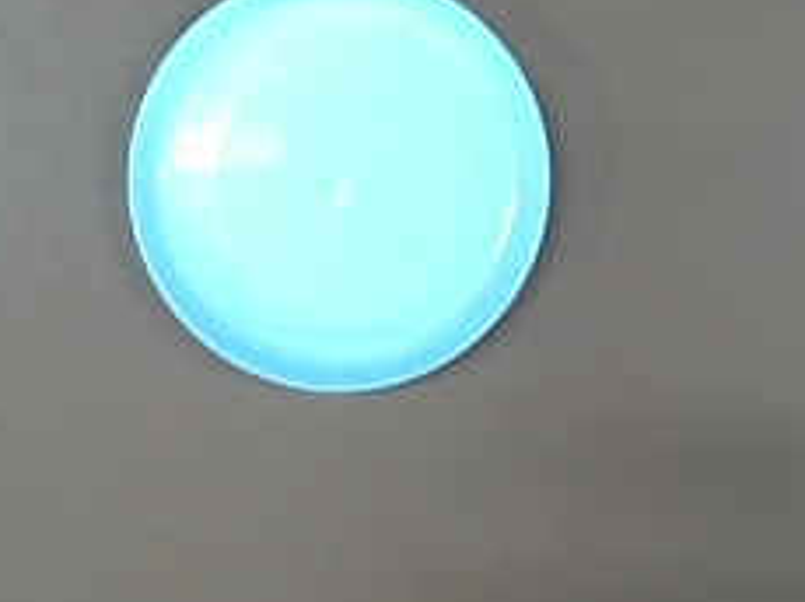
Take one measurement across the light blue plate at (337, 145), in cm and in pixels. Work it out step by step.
Physical size: about 18.4 cm
Opposite edges: (131, 178), (547, 178)
Apparent size = 547 - 131 = 416 px
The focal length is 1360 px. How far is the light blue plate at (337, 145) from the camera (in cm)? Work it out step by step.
Depth = focal length * physical size / apparent size = 1360 * 18.4 / 416 = 60.2 cm
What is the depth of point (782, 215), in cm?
61.5
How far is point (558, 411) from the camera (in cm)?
62.3
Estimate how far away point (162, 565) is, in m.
0.63
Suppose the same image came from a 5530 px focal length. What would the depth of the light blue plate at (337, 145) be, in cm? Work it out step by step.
Depth = focal length * physical size / apparent size = 5530 * 18.4 / 416 = 244.6 cm
